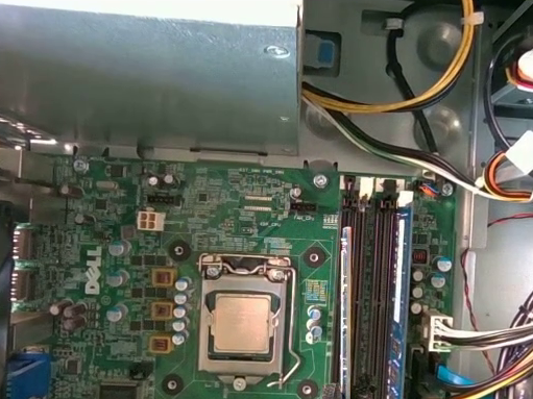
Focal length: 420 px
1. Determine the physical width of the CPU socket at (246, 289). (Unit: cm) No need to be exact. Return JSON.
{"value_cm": 5}
